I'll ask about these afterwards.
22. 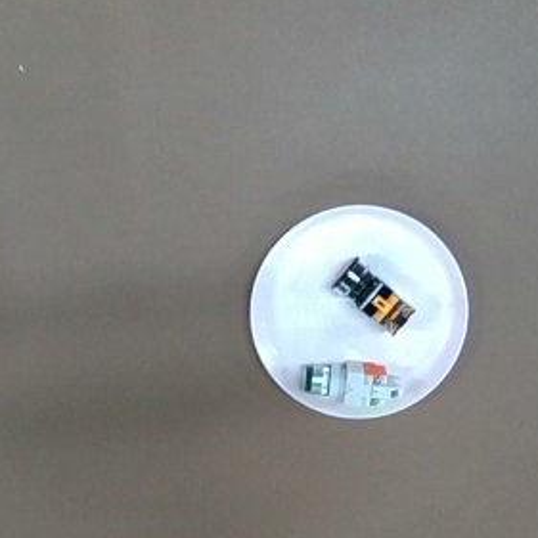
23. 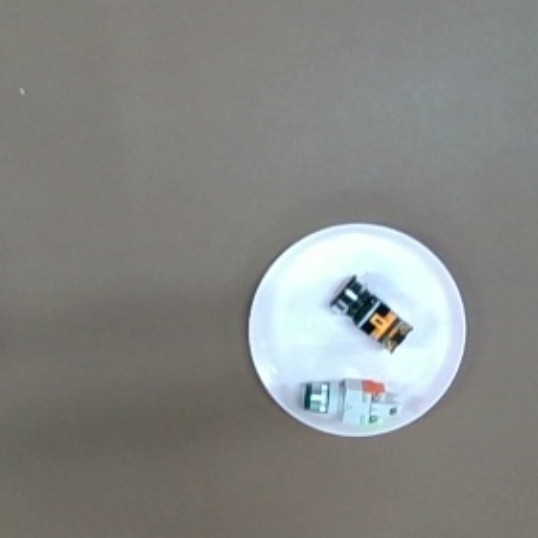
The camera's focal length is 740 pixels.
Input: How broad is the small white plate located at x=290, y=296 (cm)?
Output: 18.8
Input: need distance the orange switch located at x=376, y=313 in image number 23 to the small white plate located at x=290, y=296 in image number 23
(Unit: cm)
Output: 7.9
